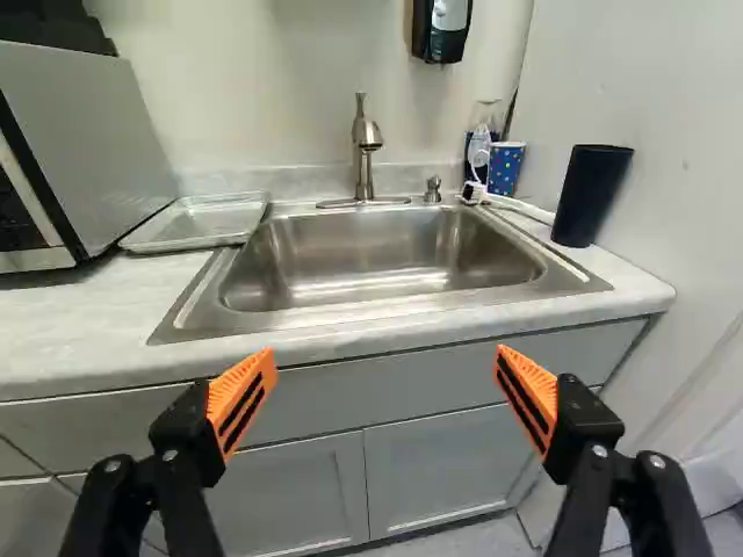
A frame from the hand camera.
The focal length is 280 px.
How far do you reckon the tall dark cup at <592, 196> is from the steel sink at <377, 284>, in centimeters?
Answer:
Estimated: 50.9 cm.
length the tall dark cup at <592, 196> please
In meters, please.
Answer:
Roughly 0.173 m at its longest.
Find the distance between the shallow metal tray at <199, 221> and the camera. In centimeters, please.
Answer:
Its depth is about 67.5 cm.
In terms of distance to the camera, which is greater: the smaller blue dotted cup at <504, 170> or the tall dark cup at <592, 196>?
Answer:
Looks like the smaller blue dotted cup.
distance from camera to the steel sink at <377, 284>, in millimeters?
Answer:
The depth is 783 mm.
